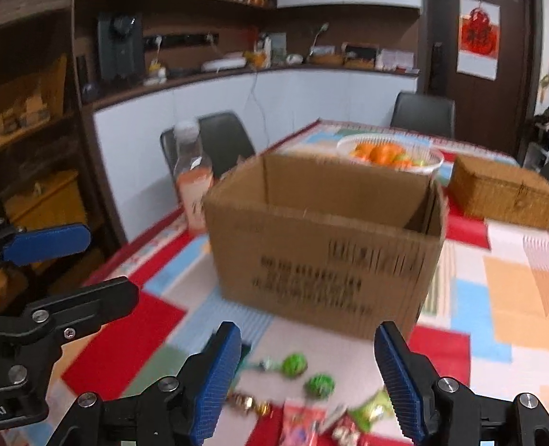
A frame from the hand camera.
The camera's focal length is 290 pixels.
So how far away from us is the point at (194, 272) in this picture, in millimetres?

430 millimetres.

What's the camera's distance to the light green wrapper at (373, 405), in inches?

8.7 inches.

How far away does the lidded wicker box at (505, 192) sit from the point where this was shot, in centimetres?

45.6 centimetres.

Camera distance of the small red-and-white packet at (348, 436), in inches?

7.6 inches.

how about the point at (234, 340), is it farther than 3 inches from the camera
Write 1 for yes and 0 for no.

1

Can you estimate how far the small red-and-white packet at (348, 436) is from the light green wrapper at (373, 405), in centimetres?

4.1 centimetres.

